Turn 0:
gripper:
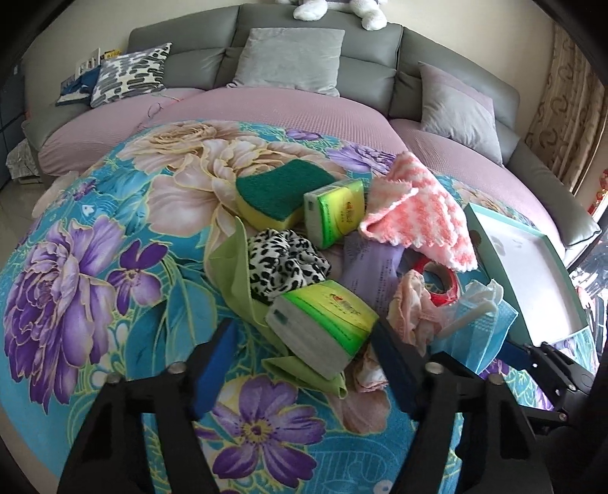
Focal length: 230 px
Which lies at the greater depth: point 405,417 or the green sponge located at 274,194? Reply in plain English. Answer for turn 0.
The green sponge located at 274,194 is farther.
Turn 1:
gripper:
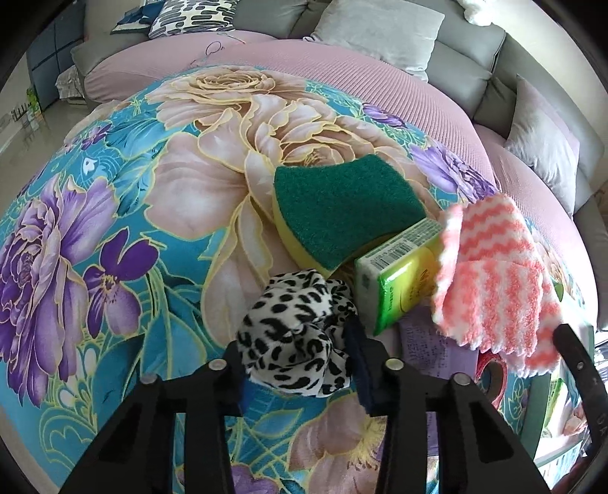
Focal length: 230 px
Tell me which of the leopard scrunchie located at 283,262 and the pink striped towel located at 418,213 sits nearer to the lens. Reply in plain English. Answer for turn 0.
The leopard scrunchie is closer to the camera.
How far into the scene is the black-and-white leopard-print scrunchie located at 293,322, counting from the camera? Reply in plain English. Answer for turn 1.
8.3 centimeters, roughly.
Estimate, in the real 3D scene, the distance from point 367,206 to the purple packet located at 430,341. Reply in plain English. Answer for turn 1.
roughly 8.9 centimeters
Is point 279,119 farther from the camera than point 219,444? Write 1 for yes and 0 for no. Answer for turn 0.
1
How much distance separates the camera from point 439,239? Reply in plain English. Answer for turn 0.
The camera is 17.0 centimeters from point 439,239.
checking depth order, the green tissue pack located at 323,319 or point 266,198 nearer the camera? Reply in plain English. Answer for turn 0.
The green tissue pack located at 323,319 is closer to the camera.
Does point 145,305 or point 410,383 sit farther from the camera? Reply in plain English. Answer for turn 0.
That's point 145,305.
